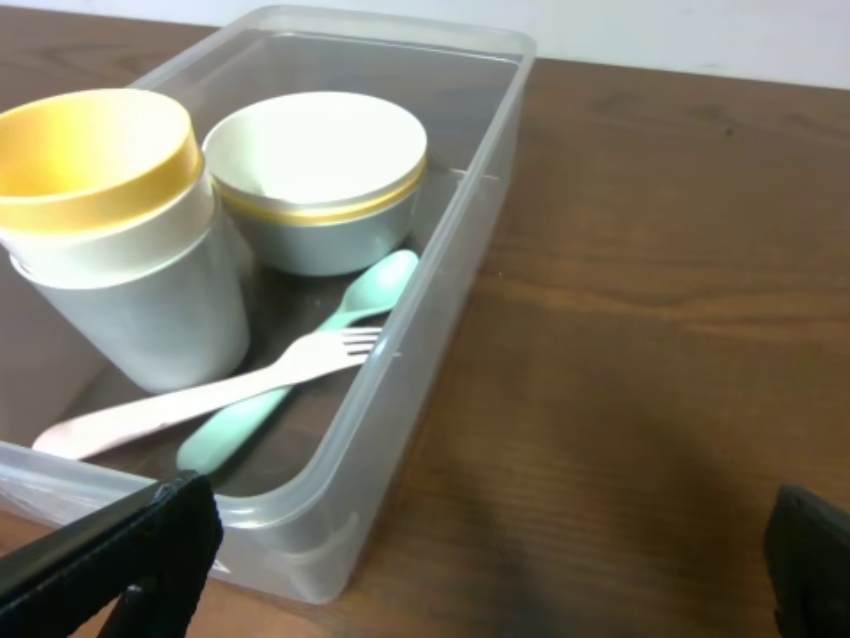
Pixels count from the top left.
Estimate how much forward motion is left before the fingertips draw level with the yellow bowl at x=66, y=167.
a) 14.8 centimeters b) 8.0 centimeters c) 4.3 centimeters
a) 14.8 centimeters
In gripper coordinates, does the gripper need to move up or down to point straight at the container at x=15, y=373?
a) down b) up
a) down
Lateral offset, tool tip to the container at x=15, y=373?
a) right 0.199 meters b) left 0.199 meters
b) left 0.199 meters
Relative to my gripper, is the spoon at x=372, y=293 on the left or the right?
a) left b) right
a) left
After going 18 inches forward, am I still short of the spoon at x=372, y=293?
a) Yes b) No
b) No
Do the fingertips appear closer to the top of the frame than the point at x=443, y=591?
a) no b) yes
b) yes
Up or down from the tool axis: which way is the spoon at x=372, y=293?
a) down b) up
a) down
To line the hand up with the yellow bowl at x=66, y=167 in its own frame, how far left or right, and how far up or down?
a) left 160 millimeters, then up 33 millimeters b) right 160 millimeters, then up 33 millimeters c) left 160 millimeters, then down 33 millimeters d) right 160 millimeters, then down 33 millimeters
a) left 160 millimeters, then up 33 millimeters
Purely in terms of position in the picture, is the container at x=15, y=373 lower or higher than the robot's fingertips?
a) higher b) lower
a) higher
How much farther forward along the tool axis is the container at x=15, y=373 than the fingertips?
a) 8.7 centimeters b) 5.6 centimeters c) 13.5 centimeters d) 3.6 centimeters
c) 13.5 centimeters
